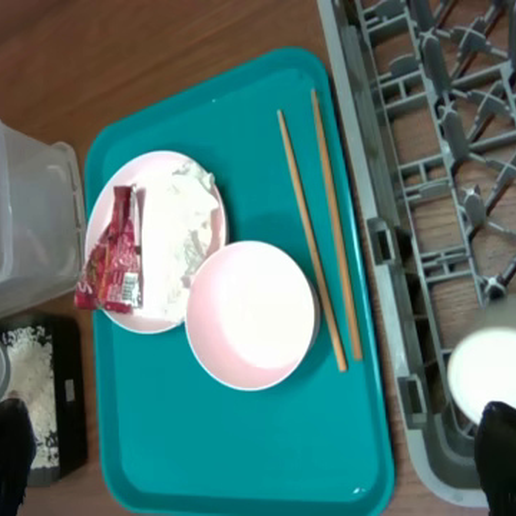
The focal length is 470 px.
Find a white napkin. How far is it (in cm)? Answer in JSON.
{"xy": [181, 202], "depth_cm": 46.2}
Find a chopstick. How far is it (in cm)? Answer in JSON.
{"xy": [283, 128], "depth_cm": 42.7}
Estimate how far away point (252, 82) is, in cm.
45.3
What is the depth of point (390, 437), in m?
0.35
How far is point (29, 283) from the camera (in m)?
0.49
